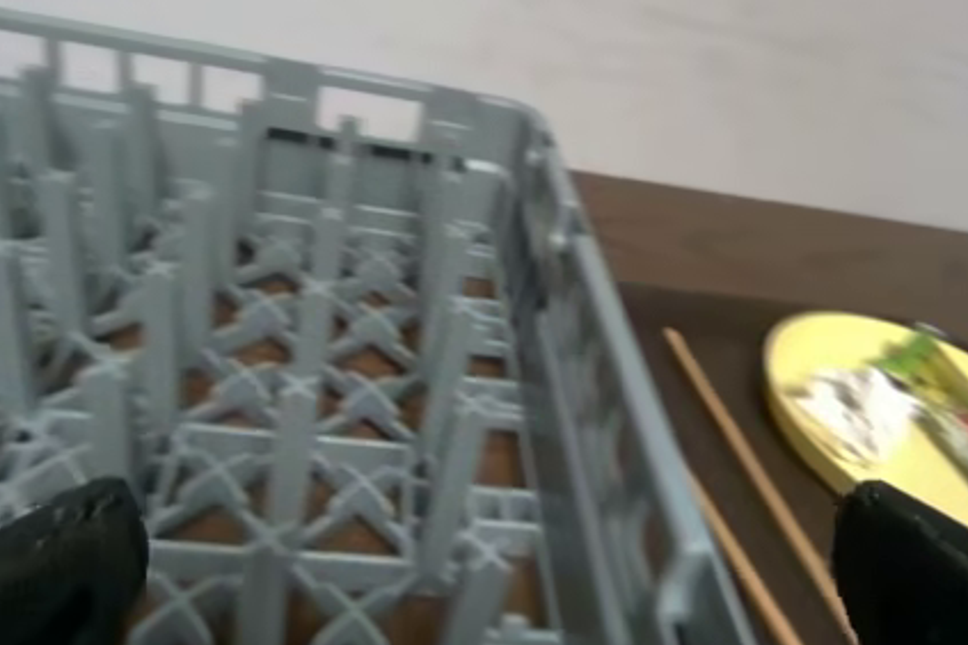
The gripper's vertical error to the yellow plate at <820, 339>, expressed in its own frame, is 169 millimetres down.
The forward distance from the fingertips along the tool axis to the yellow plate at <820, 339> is 311 millimetres.
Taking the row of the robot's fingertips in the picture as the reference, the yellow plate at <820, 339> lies above it.
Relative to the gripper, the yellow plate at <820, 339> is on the right.
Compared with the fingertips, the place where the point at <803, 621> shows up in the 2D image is lower.
